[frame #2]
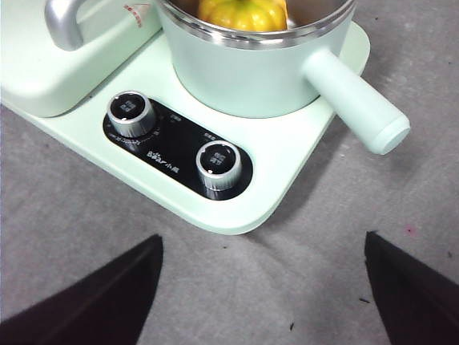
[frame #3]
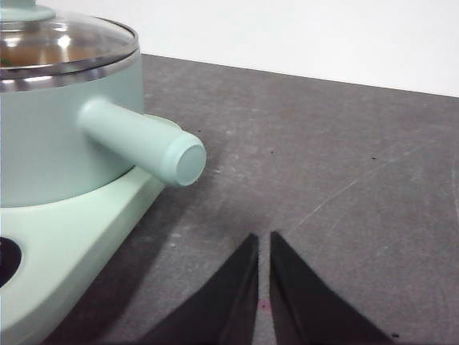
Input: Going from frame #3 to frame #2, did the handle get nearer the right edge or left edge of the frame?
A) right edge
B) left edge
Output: A) right edge
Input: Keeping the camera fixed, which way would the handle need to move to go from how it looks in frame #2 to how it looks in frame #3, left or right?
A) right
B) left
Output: B) left
